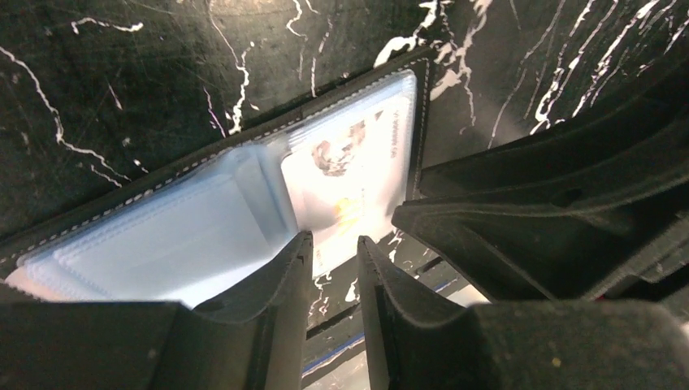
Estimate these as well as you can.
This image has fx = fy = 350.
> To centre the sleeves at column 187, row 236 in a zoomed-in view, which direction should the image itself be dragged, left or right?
right
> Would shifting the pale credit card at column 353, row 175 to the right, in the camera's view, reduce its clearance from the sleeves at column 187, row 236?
no
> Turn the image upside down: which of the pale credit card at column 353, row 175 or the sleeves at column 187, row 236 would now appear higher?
the sleeves
